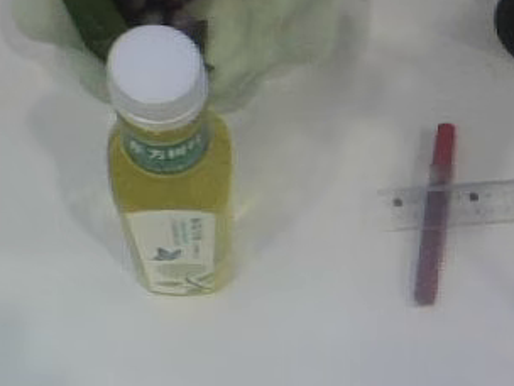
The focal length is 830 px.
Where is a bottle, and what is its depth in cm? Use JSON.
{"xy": [169, 148], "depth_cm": 36.4}
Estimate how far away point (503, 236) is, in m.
0.544
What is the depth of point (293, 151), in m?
0.559
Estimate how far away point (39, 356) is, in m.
0.502
